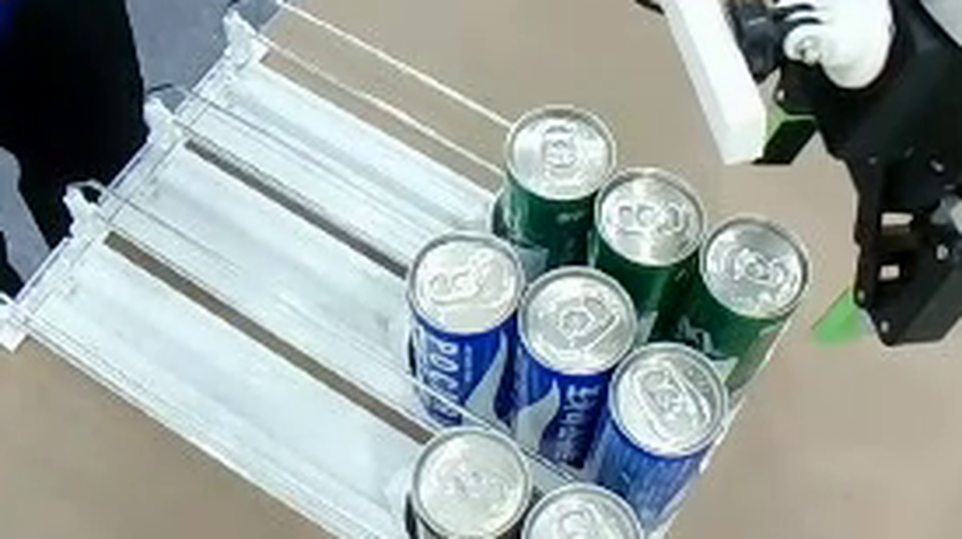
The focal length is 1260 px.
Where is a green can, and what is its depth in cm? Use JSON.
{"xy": [753, 271], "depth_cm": 55.7}
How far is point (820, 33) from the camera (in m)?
0.394
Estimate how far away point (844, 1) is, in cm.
39.1
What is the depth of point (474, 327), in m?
0.548
